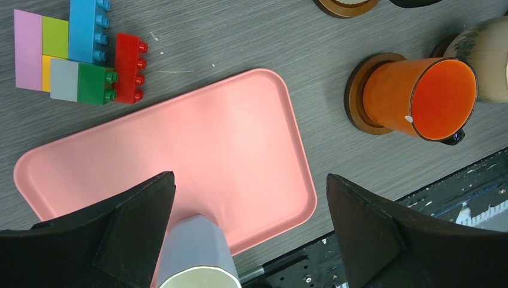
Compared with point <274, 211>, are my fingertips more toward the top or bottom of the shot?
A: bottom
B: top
B
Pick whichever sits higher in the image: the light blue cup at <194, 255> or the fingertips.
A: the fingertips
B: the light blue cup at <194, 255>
A
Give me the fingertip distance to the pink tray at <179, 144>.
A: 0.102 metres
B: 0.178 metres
B
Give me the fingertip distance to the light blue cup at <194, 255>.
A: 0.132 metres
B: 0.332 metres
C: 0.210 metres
A
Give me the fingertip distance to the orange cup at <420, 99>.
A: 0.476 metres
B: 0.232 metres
B
